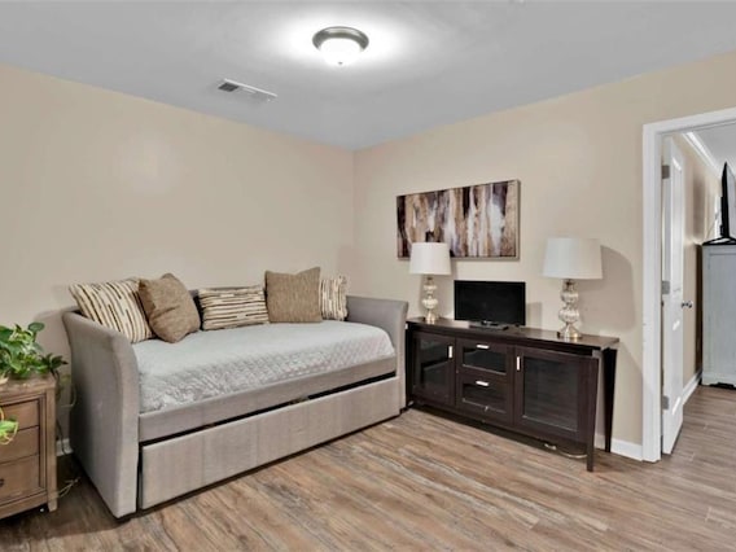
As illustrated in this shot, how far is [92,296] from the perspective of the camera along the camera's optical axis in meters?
2.48

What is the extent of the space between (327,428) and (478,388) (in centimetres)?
106

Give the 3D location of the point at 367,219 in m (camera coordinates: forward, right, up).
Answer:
(4.32, -0.01, 0.56)

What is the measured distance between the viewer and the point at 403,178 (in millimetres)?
3969

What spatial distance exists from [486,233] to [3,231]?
3139 millimetres

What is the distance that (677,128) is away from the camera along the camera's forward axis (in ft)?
8.33

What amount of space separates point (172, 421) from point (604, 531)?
80.2 inches

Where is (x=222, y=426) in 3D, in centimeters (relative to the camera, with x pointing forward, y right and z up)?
(229, -78, -80)

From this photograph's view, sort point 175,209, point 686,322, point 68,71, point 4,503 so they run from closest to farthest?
point 4,503 < point 68,71 < point 175,209 < point 686,322

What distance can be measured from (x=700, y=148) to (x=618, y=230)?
2.10 m

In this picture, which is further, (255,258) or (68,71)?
(255,258)

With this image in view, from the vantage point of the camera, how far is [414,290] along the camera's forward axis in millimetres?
3923

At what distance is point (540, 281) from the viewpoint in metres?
3.13

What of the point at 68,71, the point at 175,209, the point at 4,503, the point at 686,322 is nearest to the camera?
the point at 4,503

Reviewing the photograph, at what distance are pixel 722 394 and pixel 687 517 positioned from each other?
2.54m

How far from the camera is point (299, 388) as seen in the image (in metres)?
2.67

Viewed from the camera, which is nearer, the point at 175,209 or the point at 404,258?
the point at 175,209

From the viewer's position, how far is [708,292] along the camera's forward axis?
4303 millimetres

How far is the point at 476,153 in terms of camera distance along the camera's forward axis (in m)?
3.44

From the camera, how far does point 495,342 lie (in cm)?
289

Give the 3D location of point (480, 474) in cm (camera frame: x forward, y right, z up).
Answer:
(245, 62, -110)

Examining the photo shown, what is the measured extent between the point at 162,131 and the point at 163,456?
2.20 metres

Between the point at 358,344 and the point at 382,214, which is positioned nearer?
the point at 358,344
